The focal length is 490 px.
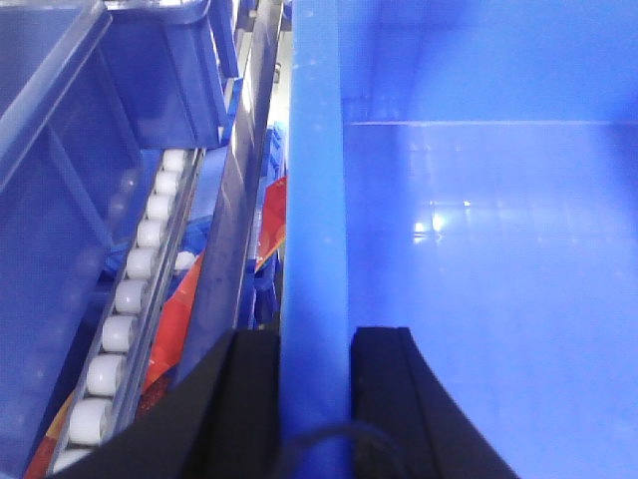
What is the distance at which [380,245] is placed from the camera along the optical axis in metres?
0.30

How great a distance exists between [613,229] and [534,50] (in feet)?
0.40

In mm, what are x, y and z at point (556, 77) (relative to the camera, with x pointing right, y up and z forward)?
(155, 87, 309)

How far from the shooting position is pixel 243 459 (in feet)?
0.25

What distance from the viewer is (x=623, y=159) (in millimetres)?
333

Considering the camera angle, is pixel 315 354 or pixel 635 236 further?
pixel 635 236

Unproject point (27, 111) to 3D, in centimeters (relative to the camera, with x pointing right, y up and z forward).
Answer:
(-16.3, 6.2, 29.0)

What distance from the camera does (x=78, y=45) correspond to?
1.127 feet

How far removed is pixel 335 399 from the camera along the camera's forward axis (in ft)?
0.32

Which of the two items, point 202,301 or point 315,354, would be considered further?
point 202,301

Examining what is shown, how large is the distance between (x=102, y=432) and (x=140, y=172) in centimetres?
25.8

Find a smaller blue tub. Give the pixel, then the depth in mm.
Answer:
(60, 150), 349 mm

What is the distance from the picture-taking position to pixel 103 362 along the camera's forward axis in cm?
39.2

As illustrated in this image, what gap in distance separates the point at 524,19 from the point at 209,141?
0.36 metres

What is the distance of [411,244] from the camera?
30.1 centimetres

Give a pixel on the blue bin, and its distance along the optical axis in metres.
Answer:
(488, 259), 0.294 metres

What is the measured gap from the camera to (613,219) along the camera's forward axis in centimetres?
31.2

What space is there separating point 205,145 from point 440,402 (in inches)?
19.84

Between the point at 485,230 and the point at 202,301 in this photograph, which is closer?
the point at 485,230
